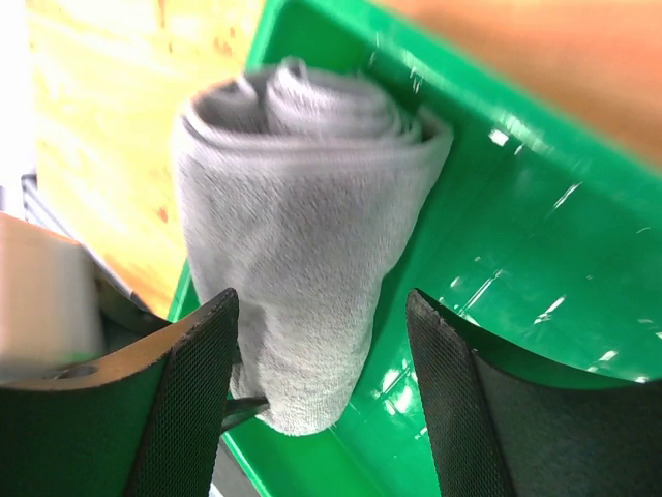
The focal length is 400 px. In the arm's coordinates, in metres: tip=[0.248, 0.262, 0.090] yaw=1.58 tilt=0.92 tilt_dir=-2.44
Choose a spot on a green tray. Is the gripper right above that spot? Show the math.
Green tray: at (536, 240)
Going straight down, the gripper lands at: (366, 284)
Error right in the image ≈ 0.053 m
Error up in the image ≈ 0.019 m
Image right, in the arm's axes = (cos(yaw), sin(yaw)) = (cos(1.58), sin(1.58)) = (-0.009, 1.000)
Image up, in the arm's axes = (-sin(yaw), cos(yaw)) = (-1.000, -0.009)
Move = error right · image right + error up · image up = 0.053 · (-0.009, 1.000) + 0.019 · (-1.000, -0.009) = (-0.019, 0.053) m
New position = tip + move = (0.248, 0.262) + (-0.019, 0.053) = (0.229, 0.315) m
Distance to move = √((-0.019)² + 0.053²) = 0.056 m
Lined up (within 0.02 m)? 0.056 ≥ 0.02, so no
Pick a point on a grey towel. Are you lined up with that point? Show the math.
Grey towel: at (306, 175)
Going straight down, the gripper lands at: (366, 284)
Error right in the image ≈ -0.005 m
Error up in the image ≈ 0.046 m
Image right, in the arm's axes = (cos(yaw), sin(yaw)) = (cos(1.58), sin(1.58)) = (-0.009, 1.000)
Image up, in the arm's axes = (-sin(yaw), cos(yaw)) = (-1.000, -0.009)
Move = error right · image right + error up · image up = -0.005 · (-0.009, 1.000) + 0.046 · (-1.000, -0.009) = (-0.046, -0.005) m
New position = tip + move = (0.248, 0.262) + (-0.046, -0.005) = (0.202, 0.257) m
Distance to move = √((-0.046)² + (-0.005)²) = 0.046 m
Lined up (within 0.02 m)? 0.046 ≥ 0.02, so no
